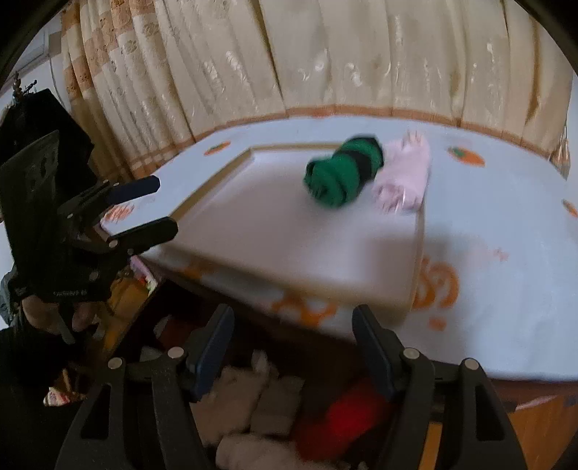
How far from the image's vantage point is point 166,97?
0.682 metres

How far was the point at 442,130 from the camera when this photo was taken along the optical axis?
39.9cm

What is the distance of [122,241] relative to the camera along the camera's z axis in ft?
0.393

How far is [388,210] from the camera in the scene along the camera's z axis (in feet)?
0.772

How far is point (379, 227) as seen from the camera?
220 mm

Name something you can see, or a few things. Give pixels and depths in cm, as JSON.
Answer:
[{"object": "red roll", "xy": [344, 417], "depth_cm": 18.2}, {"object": "green rolled underwear", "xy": [340, 173], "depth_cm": 23.2}, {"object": "white tray", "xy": [289, 236], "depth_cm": 24.2}]

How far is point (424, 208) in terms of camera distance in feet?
0.613

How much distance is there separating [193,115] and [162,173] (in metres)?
0.349

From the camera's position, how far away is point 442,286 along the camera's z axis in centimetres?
15.1

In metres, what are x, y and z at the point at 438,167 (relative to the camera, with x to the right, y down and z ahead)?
(0.232, -0.109, 0.282)

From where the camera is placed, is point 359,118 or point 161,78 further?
point 161,78

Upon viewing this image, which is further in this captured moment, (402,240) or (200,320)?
(200,320)

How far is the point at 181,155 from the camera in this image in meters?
0.667

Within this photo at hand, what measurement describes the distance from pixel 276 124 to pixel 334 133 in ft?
0.786

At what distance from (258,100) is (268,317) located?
2.270 feet

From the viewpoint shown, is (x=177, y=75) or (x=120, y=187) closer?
(x=120, y=187)

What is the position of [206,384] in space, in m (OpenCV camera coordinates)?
(-0.031, 0.055, 0.066)
